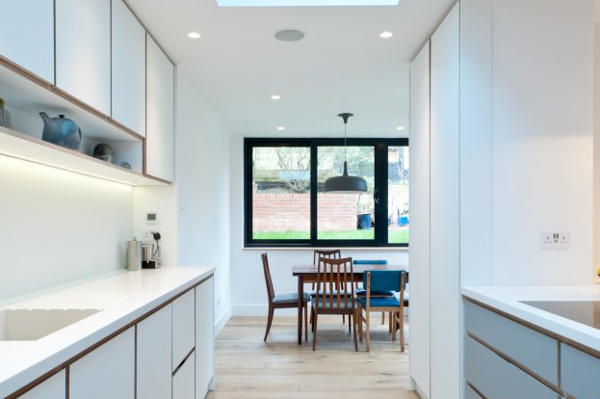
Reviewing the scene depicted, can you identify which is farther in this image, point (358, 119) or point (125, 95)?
point (358, 119)

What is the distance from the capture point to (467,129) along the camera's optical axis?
7.77 ft

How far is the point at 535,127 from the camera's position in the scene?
7.73 feet

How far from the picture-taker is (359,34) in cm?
293

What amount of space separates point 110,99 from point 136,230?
136cm

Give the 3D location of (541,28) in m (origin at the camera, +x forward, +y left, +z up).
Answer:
(2.39, -1.26, 0.89)

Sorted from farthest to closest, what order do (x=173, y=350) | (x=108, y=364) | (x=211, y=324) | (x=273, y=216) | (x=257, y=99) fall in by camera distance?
(x=273, y=216), (x=257, y=99), (x=211, y=324), (x=173, y=350), (x=108, y=364)

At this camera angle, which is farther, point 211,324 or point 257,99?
point 257,99

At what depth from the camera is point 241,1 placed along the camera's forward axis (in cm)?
253

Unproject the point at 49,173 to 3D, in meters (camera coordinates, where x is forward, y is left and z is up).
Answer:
(2.21, 1.26, 0.12)

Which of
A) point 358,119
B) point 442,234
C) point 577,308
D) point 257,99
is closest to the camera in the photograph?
point 577,308

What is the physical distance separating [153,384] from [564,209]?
7.26 ft

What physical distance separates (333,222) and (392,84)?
106 inches

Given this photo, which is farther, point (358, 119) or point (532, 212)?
point (358, 119)

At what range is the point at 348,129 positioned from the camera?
589 cm

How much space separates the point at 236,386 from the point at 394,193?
3864 millimetres

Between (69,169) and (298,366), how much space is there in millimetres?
2521

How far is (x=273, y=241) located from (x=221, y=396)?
329 cm

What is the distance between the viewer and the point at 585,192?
2.35m

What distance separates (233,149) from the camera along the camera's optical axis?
6.24 metres

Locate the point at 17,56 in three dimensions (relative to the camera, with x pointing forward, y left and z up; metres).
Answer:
(1.46, 0.93, 0.47)

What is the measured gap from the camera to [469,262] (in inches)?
91.2

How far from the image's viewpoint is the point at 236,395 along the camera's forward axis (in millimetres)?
3126
